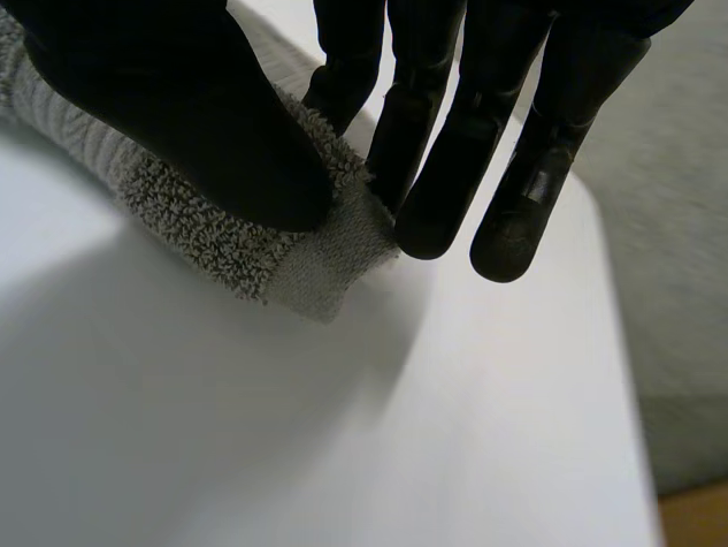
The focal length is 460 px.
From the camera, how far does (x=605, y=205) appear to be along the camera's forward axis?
64.5cm

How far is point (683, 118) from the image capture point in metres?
0.558

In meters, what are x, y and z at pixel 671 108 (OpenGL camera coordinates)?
(0.380, 0.204, -0.557)

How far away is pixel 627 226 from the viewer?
647 mm

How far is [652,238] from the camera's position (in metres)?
0.645

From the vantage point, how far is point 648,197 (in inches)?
24.39

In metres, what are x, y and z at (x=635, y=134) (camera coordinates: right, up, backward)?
(0.353, 0.181, -0.586)

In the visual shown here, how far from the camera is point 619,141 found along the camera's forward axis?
595 mm

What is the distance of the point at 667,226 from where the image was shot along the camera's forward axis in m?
0.629

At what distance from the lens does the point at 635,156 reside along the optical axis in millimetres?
598

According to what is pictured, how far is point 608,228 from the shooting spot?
26.00 inches
